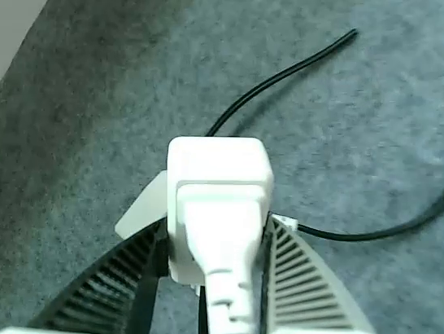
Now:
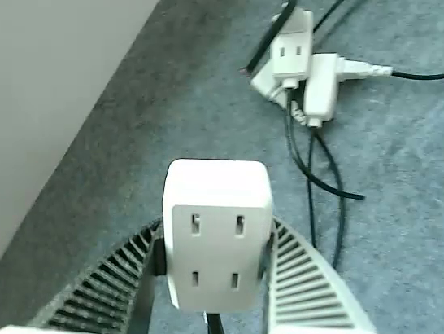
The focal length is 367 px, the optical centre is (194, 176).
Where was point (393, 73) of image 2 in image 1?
[303, 226]
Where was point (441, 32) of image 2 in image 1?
[362, 168]
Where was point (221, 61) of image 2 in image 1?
[87, 177]
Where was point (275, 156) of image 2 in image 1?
[160, 321]
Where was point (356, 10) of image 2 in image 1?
[253, 127]
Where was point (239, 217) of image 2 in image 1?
moved
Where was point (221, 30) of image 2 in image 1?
[86, 134]
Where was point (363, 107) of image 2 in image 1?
hidden
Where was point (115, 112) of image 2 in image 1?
out of view
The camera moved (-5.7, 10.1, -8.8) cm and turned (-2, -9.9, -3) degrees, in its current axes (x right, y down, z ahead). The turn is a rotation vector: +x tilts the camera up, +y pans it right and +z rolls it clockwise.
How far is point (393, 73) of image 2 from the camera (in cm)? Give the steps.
In image 1: (303, 226)
Lens distortion: small
With the camera's turn undone = (303, 226) rotated by (2, 9.9, 3) degrees = (373, 224)
Disparity in y = 224 - 73 = 151 px
Pixels from centre = 224 - 176 = 48 px
Depth = (focal length × move down - pixels from centre × move ahead) / disparity = (367 × 10.1 - 48 × (-8.8)) / 151 = (3706.7 - (-422.4)) / 151 = 4129.1 / 151 = 27.3 cm
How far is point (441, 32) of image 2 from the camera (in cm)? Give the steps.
In image 1: (362, 168)
Lens distortion: small
With the camera's turn undone = (362, 168) rotated by (2, 9.9, 3) degrees = (447, 165)
Disparity in y = 165 - 32 = 133 px
Pixels from centre = 165 - 176 = -11 px
Depth = (focal length × move down - pixels from centre × move ahead) / disparity = (367 × 10.1 - (-11) × (-8.8)) / 133 = (3706.7 - 96.8) / 133 = 3609.9 / 133 = 27.1 cm
